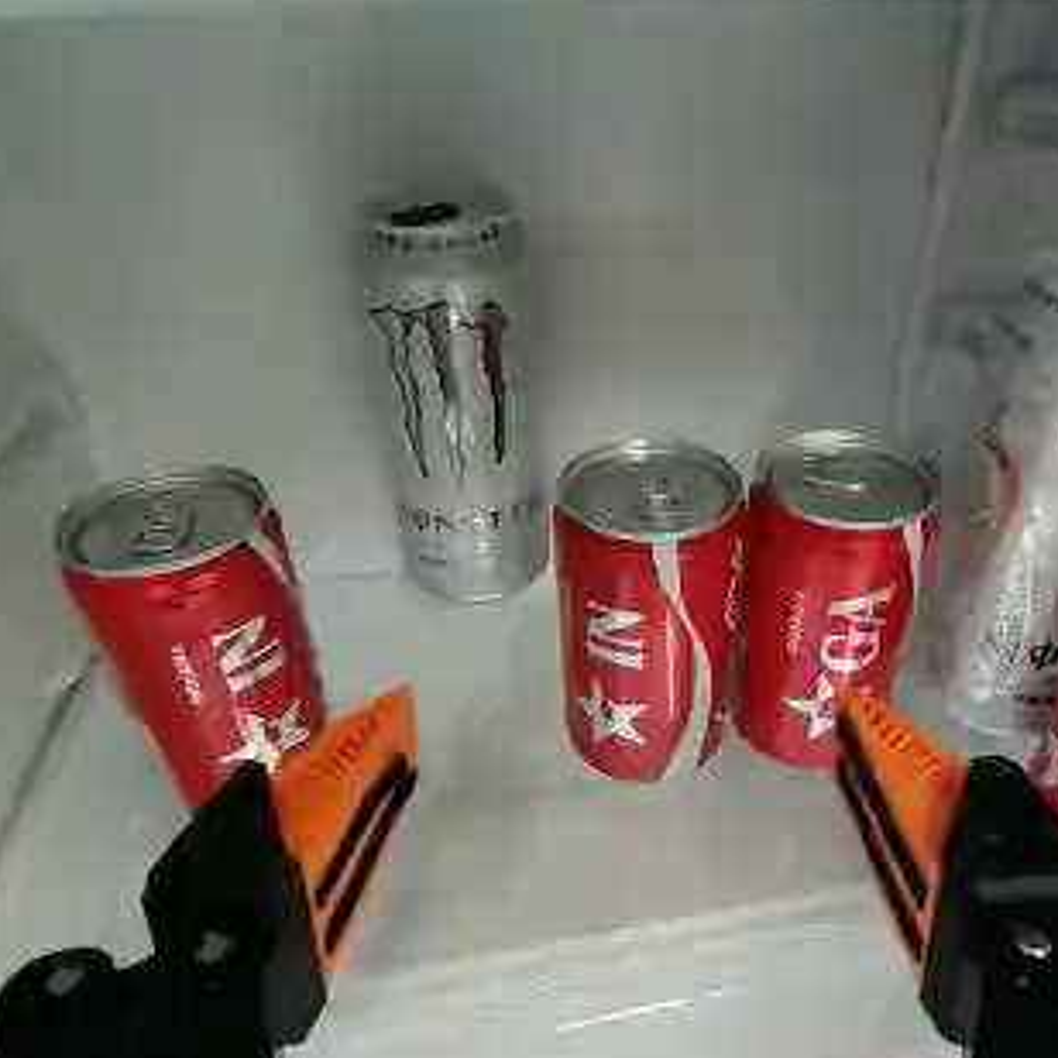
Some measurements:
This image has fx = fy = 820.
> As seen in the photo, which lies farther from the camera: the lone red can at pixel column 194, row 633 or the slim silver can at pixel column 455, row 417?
The slim silver can
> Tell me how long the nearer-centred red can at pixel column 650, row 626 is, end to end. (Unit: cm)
11 centimetres
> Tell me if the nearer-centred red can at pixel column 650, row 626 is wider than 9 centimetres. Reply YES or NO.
NO
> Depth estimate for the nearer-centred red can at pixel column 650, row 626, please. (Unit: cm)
24 centimetres
